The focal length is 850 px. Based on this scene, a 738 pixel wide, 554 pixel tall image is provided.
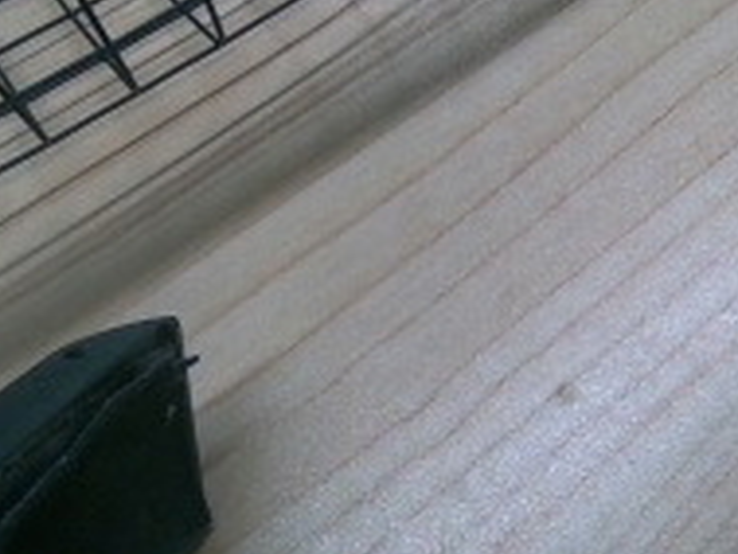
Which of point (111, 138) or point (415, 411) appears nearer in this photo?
point (415, 411)

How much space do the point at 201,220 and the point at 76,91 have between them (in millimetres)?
31

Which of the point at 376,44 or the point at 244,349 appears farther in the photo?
the point at 376,44

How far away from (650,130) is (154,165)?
70 mm

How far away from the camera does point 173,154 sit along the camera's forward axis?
4.97 inches

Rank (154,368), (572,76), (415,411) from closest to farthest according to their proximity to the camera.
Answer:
(154,368) → (415,411) → (572,76)

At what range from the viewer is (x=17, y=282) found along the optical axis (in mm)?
120

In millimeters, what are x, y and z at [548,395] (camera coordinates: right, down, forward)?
(22, 14, 100)

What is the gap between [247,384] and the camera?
0.107 meters

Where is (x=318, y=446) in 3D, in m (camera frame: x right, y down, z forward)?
(-0.006, 0.020, 0.102)

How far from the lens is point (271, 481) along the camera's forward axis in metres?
0.101

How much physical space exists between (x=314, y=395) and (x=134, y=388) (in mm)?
32

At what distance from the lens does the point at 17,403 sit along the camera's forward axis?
0.072 meters

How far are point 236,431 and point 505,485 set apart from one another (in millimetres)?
33

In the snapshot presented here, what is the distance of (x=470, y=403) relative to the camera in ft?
0.332

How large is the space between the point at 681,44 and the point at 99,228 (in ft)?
0.286

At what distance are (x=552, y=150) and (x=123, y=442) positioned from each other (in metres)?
0.070

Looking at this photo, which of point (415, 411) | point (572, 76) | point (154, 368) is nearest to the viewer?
point (154, 368)

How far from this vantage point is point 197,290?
0.115m

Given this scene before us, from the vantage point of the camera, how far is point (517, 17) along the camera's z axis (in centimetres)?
12.9

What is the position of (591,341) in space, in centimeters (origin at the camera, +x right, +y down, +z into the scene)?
(2.8, 0.8, 10.2)

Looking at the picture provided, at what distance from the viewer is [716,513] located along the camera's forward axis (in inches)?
3.55

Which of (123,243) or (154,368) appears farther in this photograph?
(123,243)
